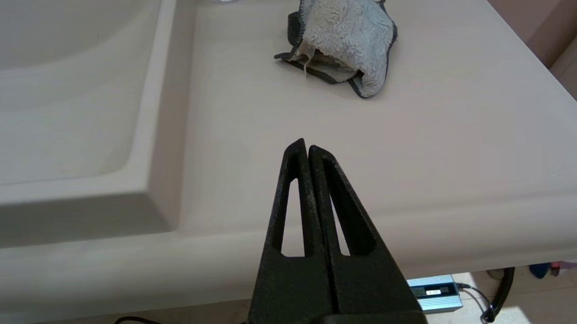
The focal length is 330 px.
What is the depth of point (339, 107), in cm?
30.6
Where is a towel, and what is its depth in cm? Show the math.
Location: (341, 35)
Edges: (296, 11), (389, 52)
Span in the image = √((389 − 296)² + (52 − 11)²) = 102 px
True span ≈ 9.6 cm
Distance = focal length × true span / span in the image = 330 × 9.6 / 102 = 31.1 cm
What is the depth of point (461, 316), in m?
0.963
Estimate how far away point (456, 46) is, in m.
0.357
